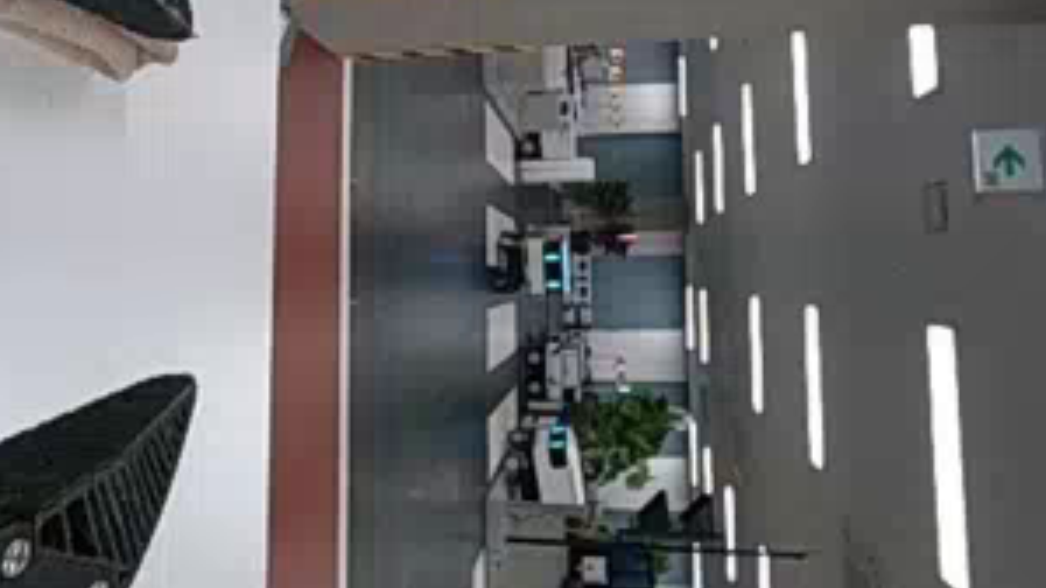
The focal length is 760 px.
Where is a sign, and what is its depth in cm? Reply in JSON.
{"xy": [1009, 173], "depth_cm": 275.0}
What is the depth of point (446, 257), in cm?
517.3
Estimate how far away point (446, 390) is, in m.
5.058
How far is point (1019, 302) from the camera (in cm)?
301.6
